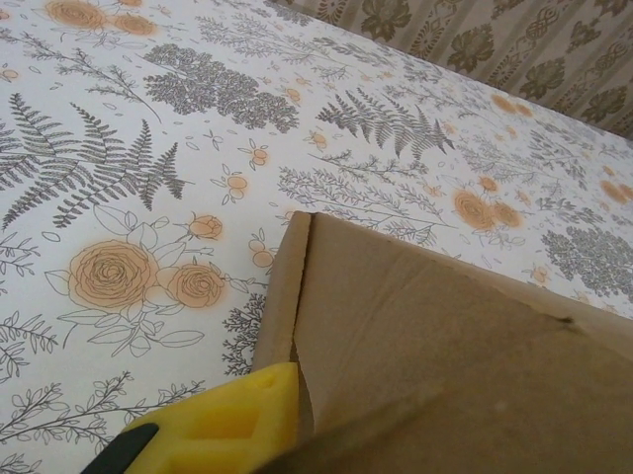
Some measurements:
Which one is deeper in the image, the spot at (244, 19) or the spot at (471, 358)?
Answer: Looks like the spot at (244, 19).
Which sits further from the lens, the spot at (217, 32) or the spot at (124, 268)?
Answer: Probably the spot at (217, 32).
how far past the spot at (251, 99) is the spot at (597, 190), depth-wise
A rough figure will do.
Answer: 16 centimeters more distance.
